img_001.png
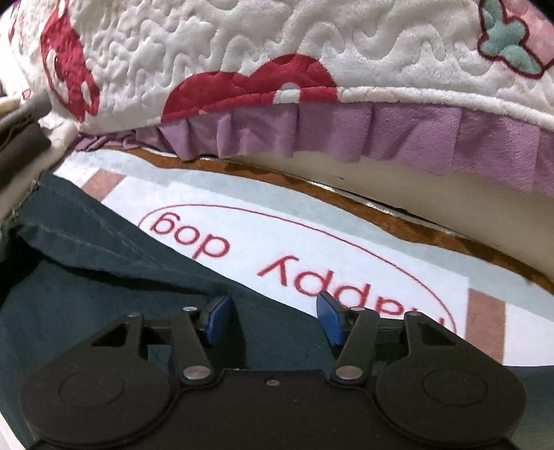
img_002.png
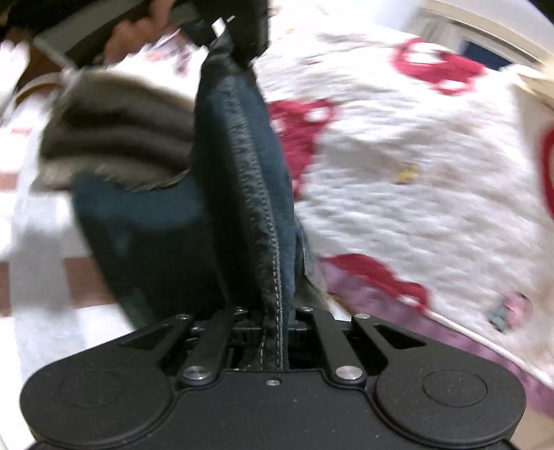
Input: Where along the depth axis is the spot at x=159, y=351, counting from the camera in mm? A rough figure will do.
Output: 64 mm
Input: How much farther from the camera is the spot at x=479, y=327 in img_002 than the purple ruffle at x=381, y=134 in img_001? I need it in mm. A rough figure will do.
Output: 121 mm
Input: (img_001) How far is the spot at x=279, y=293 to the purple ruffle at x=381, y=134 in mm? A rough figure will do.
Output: 131 mm
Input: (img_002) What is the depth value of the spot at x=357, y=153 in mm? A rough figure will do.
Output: 404 mm
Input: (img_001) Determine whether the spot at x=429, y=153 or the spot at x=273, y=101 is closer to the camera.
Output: the spot at x=429, y=153
